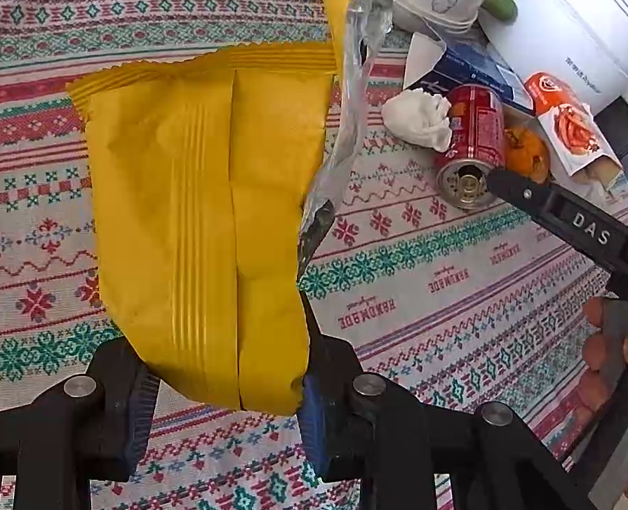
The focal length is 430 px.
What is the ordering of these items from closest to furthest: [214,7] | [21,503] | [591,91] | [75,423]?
[21,503] → [75,423] → [214,7] → [591,91]

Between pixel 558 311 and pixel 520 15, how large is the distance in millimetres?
306

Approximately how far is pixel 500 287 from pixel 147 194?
0.276 meters

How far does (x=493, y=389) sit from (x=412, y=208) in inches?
5.29

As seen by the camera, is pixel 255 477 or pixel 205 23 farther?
pixel 205 23

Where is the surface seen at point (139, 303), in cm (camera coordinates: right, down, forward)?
(-3.7, 1.1, 8.7)

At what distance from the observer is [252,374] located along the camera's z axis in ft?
0.283

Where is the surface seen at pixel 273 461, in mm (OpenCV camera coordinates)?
(-15, 98, 186)

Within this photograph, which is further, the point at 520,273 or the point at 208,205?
the point at 520,273

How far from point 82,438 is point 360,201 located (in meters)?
0.220

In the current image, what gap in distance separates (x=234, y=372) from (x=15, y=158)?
0.573 feet

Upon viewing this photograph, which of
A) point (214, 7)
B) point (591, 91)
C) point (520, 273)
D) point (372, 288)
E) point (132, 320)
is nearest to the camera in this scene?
point (132, 320)

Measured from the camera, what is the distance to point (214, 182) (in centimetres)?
8.3

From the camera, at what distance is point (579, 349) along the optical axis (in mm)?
317

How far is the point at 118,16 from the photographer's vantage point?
0.234 metres

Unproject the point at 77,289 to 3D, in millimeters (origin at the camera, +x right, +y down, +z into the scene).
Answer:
(-104, 18, 172)

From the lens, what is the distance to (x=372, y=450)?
0.069 m

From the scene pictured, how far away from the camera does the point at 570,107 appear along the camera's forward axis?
1.031ft

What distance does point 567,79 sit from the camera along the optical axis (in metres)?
0.387

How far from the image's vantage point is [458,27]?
1.153 ft

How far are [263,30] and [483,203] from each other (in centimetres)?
20.6

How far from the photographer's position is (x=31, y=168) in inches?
6.99
